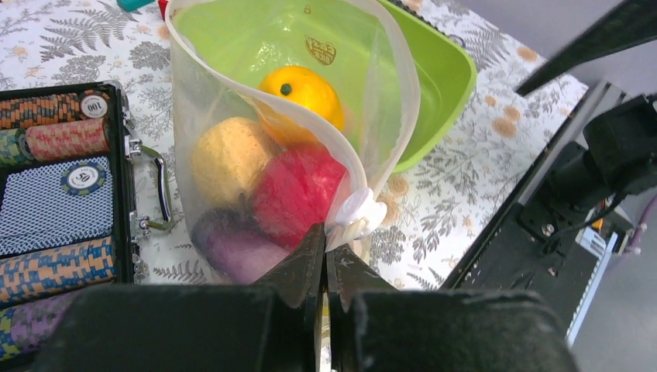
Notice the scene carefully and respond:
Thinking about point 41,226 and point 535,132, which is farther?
point 535,132

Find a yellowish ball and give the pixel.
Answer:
(228, 155)

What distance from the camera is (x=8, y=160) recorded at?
0.330 m

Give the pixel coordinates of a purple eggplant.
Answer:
[232, 244]

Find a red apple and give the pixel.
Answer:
(298, 190)

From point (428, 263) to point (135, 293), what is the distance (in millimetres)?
383

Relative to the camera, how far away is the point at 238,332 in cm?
3.1

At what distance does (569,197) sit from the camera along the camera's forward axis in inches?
16.99

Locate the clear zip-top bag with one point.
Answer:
[232, 85]

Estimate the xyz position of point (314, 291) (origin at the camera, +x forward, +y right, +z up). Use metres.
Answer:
(0.078, -0.004, -0.024)

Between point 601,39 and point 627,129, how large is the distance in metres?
0.311

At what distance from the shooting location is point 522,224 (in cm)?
42.5

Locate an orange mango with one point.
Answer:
(304,94)

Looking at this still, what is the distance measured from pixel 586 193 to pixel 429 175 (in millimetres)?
192

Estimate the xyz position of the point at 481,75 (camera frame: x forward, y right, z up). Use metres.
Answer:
(0.570, 0.261, 0.196)

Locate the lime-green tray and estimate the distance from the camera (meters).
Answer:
[442, 77], 0.495 meters

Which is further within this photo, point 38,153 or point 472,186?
point 472,186

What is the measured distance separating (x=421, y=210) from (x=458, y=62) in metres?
0.219

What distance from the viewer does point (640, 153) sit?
1.102ft

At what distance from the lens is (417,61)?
0.513 m

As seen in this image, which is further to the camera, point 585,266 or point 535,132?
point 535,132

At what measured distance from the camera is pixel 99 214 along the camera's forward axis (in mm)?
325

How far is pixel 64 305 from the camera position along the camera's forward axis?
265 mm
